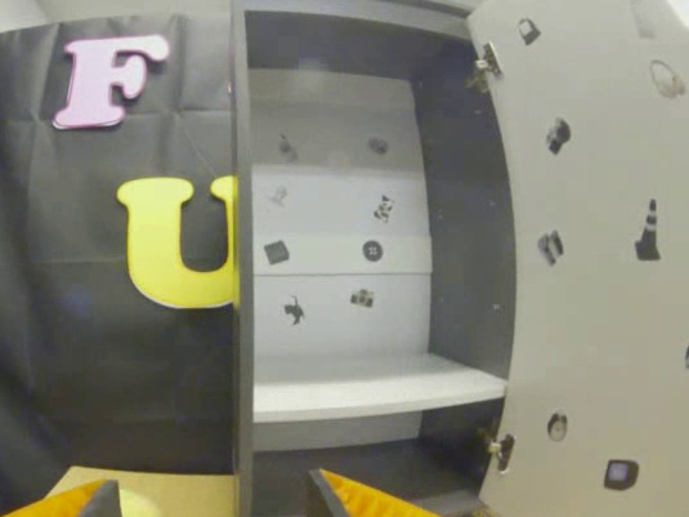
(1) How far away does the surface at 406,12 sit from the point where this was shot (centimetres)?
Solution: 57.2 centimetres
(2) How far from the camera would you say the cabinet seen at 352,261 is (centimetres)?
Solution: 84.6 centimetres
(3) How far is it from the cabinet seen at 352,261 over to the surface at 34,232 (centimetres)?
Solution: 74.0 centimetres
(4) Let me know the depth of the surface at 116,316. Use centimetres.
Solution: 81.0 centimetres
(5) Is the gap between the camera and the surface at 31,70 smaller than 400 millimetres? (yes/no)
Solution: no
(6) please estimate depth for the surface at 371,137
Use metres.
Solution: 0.887 metres
